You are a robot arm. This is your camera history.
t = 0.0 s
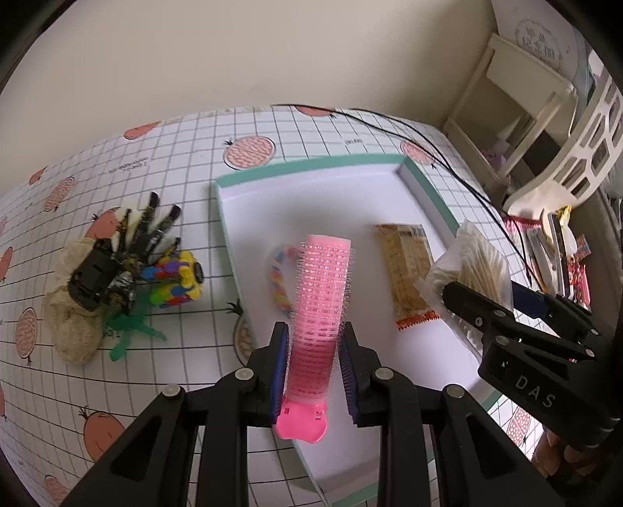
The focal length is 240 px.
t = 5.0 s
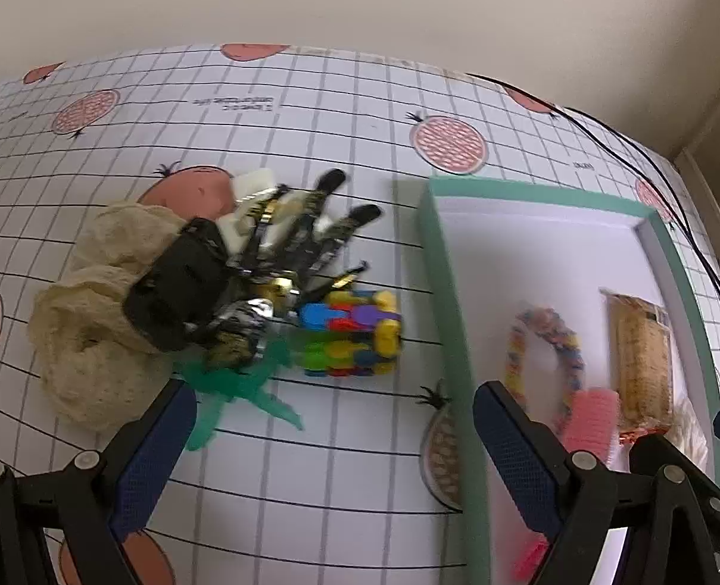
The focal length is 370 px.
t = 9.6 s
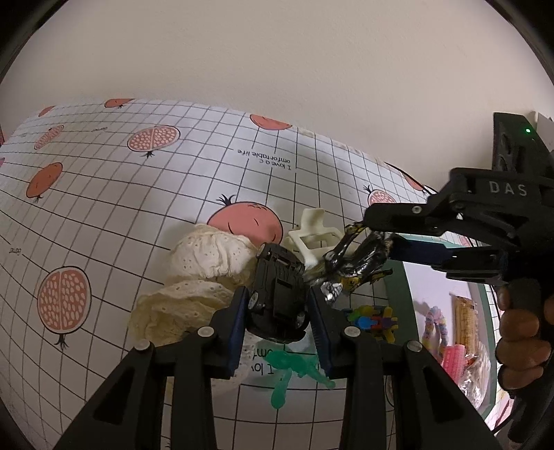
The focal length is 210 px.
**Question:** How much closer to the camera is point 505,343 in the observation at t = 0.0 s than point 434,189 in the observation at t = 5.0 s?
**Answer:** 133 mm.

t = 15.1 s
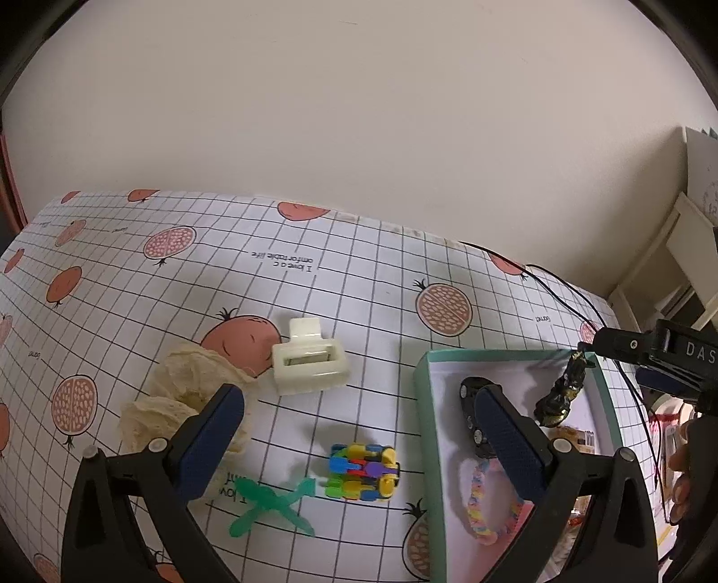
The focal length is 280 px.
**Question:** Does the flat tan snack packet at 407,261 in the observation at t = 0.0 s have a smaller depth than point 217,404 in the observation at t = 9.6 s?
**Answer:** No.

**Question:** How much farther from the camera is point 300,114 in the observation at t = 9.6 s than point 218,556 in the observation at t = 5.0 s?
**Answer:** 191 mm.

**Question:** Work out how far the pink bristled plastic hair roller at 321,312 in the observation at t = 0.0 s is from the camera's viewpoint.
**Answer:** 104 mm.

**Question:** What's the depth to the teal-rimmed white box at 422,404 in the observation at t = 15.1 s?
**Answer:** 190 mm.

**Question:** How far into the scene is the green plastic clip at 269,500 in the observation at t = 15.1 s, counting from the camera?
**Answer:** 138 mm.

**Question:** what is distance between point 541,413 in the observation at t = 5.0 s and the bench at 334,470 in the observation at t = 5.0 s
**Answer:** 113 mm.

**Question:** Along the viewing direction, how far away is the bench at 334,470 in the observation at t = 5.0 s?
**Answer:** 153 mm.

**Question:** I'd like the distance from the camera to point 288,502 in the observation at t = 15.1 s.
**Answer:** 140 mm.

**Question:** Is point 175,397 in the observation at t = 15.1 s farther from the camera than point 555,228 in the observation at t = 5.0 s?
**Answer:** No.

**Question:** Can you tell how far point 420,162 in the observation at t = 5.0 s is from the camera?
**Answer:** 245 mm.

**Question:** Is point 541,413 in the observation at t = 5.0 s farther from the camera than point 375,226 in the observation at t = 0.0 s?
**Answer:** No.

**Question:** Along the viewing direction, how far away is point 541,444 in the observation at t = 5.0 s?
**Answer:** 78 mm.

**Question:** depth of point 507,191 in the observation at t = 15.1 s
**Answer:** 346 mm.

